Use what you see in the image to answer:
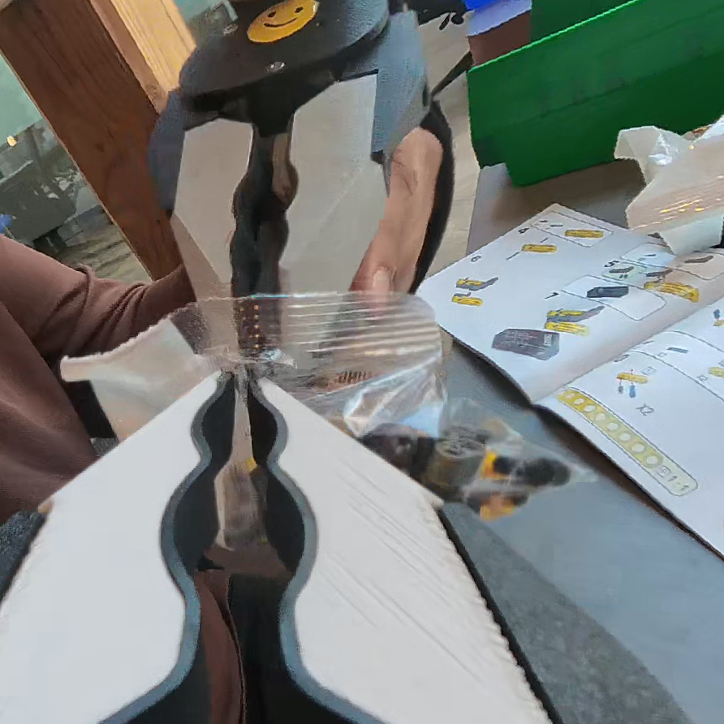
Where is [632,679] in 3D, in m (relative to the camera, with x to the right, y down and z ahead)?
(0.029, 0.036, 0.074)

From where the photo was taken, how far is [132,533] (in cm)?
8.4

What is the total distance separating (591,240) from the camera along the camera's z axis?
18.49 inches

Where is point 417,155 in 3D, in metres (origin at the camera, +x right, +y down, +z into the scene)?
(0.016, -0.074, 0.266)

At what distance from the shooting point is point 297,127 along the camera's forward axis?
206 millimetres

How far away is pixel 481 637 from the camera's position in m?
0.08

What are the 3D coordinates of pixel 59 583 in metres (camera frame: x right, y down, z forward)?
(-0.039, 0.028, 0.074)

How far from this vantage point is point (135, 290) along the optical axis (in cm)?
45.4

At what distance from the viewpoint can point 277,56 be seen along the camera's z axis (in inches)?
9.02

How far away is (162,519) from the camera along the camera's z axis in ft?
0.29

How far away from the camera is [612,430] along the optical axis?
0.32 meters

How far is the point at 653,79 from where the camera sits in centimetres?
50.4
